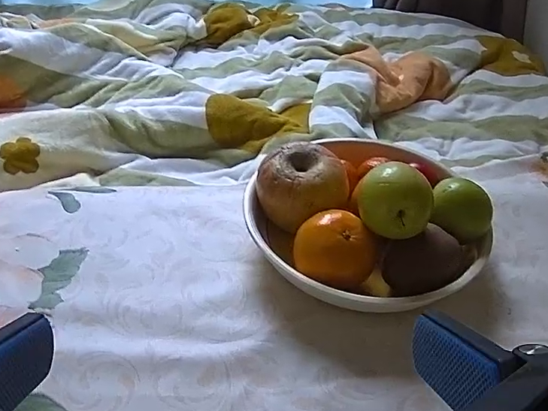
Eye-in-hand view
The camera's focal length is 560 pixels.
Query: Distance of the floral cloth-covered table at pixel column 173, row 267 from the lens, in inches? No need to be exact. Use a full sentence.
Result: The distance from the camera to the floral cloth-covered table at pixel column 173, row 267 is 17 inches.
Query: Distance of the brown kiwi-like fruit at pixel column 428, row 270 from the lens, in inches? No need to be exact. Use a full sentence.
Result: The distance from the camera to the brown kiwi-like fruit at pixel column 428, row 270 is 15 inches.
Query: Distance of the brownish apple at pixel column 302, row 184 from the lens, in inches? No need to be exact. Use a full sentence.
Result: The distance from the camera to the brownish apple at pixel column 302, row 184 is 16 inches.
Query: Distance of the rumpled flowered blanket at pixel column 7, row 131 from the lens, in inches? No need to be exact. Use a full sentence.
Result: The distance from the camera to the rumpled flowered blanket at pixel column 7, row 131 is 33 inches.
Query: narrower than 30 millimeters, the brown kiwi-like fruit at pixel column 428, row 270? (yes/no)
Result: no
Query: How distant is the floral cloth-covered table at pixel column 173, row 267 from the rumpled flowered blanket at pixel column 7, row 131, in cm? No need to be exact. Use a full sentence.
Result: The distance from the rumpled flowered blanket at pixel column 7, row 131 to the floral cloth-covered table at pixel column 173, row 267 is 53 centimeters.
